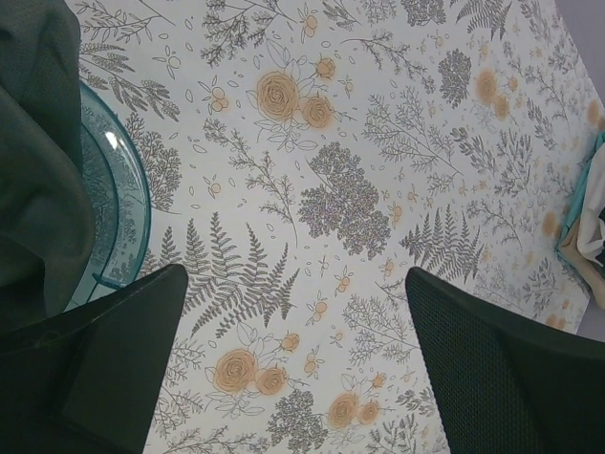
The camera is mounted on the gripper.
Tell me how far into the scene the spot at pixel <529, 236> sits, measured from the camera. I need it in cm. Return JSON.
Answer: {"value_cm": 55.5}
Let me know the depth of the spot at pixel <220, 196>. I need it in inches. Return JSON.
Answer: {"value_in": 11.6}
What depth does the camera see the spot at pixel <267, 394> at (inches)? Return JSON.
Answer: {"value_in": 13.6}
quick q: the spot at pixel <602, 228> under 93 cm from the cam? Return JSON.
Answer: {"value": true}
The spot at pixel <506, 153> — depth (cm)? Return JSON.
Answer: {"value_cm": 49.3}
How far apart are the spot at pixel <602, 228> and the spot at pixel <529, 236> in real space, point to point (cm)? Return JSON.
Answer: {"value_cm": 10.3}
